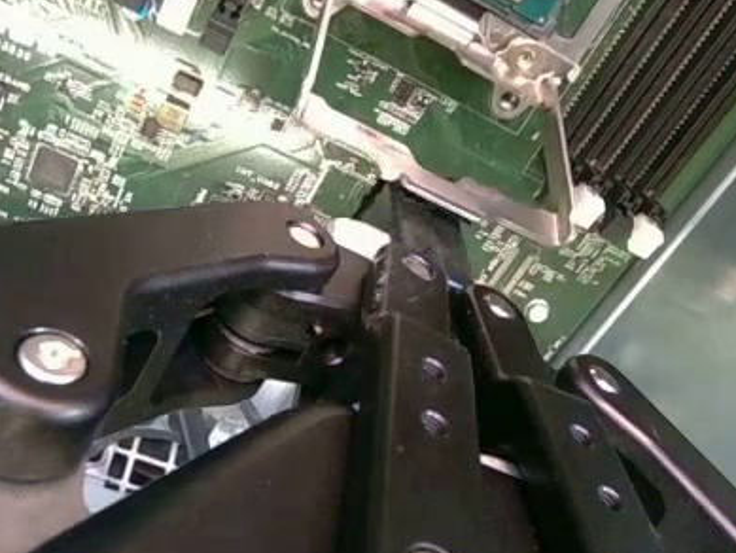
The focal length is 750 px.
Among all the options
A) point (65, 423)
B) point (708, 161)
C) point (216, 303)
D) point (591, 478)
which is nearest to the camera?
point (65, 423)

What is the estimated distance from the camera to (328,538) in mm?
70

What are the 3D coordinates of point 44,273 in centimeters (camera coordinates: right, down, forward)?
(-3.4, 0.0, 7.8)

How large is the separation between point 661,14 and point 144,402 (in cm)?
15.9

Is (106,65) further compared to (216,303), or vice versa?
(106,65)

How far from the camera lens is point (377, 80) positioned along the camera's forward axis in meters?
0.194

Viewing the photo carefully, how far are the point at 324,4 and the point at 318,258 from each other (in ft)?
0.299

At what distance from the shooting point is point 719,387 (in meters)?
0.184

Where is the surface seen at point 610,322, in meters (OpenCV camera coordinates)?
(0.074, 0.014, 0.232)

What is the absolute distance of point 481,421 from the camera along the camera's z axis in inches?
4.26

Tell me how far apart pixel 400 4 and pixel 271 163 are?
0.180ft

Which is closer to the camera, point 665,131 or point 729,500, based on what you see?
point 729,500

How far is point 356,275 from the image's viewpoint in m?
0.129

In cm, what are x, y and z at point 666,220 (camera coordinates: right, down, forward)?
(8.8, -1.6, 22.1)

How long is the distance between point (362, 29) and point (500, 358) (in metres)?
0.106

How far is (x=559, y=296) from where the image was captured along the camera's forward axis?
0.767ft

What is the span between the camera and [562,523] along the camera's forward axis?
8.1 centimetres

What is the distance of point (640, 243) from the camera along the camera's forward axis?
20.4 centimetres

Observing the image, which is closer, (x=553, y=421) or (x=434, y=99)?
(x=553, y=421)

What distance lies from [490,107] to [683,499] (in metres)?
0.123

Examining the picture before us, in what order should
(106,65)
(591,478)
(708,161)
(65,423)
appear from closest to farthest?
(65,423)
(591,478)
(106,65)
(708,161)

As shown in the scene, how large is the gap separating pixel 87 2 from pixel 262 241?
0.356ft

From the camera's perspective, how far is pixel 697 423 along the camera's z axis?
18.6 cm
